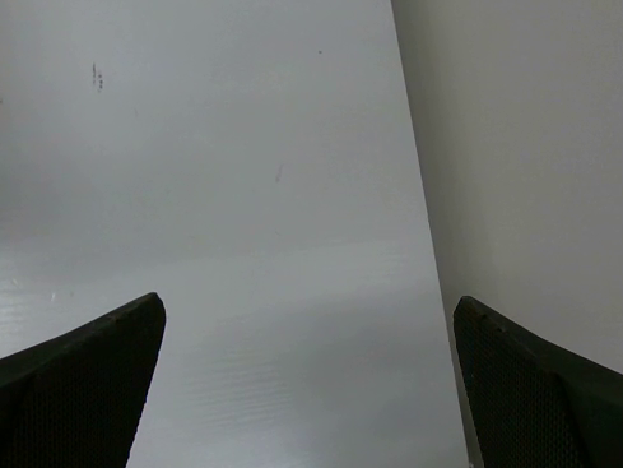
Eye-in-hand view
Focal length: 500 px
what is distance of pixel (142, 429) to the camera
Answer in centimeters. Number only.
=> 30.1
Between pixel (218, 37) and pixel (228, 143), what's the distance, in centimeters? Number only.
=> 7.7
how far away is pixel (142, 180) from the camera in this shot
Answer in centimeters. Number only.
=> 32.3
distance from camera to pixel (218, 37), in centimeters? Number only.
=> 35.6
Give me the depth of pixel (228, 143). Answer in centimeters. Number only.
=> 34.6
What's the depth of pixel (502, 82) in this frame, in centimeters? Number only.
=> 36.1
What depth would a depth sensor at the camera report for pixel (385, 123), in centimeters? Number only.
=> 39.3
